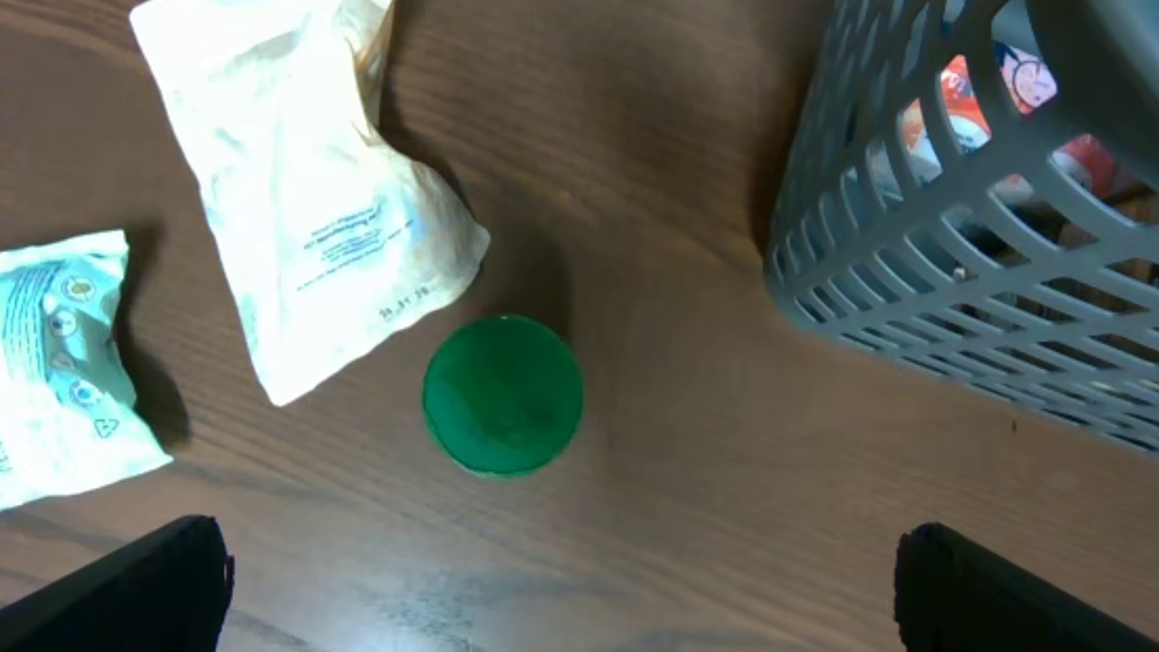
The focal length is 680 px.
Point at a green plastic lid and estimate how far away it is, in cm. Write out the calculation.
Pixel: (501, 399)
Edge pixels: (447, 452), (560, 339)
Size in the image = √((560 - 447)² + (452 - 339)²) = 160 px
True size ≈ 6.3 cm
Distance from the camera = focal length · true size / size in the image = 680 · 6.3 / 160 = 26.8 cm
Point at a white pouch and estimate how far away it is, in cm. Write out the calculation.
Pixel: (63, 435)
Edge pixels: (25, 247), (75, 491)
Size in the image = √((75 - 25)² + (491 - 247)²) = 249 px
True size ≈ 11.7 cm
Distance from the camera = focal length · true size / size in the image = 680 · 11.7 / 249 = 32.0 cm
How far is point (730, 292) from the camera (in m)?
0.379
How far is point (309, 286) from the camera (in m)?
0.327
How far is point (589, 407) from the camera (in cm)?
35.8
